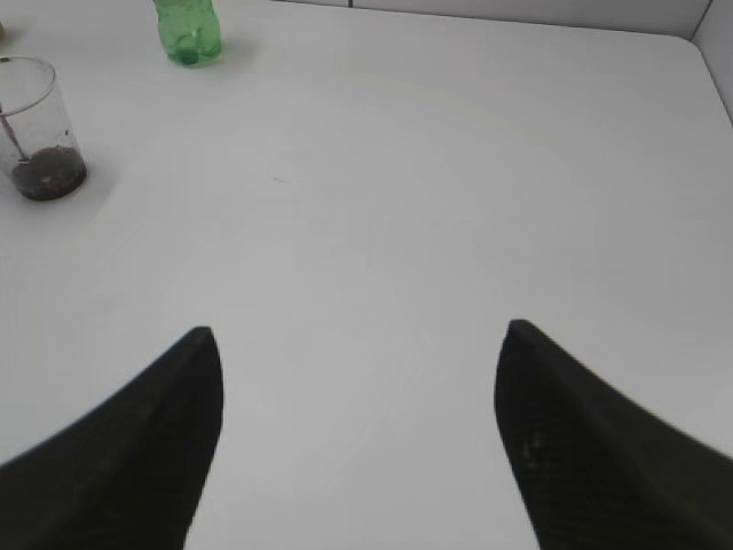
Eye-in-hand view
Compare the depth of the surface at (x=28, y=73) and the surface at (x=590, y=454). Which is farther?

the surface at (x=28, y=73)

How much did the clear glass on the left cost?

The photo can't show what the glass cost.

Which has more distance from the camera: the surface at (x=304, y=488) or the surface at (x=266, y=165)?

the surface at (x=266, y=165)

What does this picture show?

It shows a mostly empty white tabletop with a clear glass and a green see-through object near the top left, and two dark gripper fingers in the foreground.

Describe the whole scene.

A plain white surface fills most of the view, with its far edge visible near the top. At the left is a clear glass with something dark at the bottom, and a translucent green container stands beyond it, partly cut off by the top of the frame. Two dark gripper fingers reach in from the lower left and lower right corners, with nothing between them.

